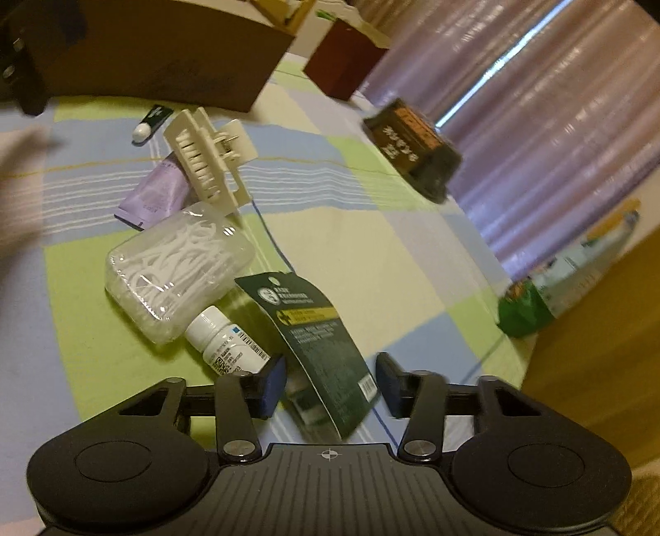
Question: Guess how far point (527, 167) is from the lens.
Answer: 43.1 inches

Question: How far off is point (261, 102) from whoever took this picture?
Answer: 14.4 inches

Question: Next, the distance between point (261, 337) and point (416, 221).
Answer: 11.8 inches

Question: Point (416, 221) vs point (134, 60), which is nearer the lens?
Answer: point (134, 60)

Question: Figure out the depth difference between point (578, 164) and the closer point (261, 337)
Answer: 28.6 inches

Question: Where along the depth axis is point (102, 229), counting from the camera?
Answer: 6.3 inches

